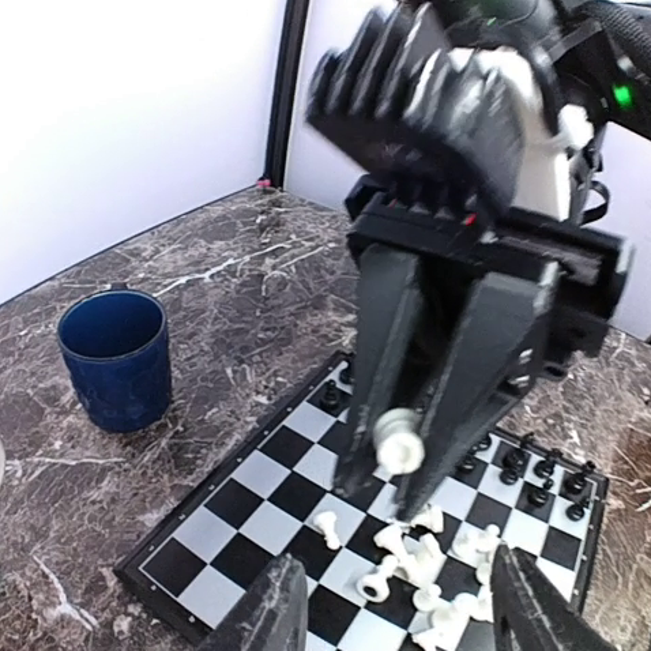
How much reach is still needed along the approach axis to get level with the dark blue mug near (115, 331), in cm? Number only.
25.5
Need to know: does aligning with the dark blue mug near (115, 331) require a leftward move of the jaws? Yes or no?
yes
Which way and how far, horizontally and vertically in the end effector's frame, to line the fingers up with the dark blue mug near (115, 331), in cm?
23.7 left, 6.0 down
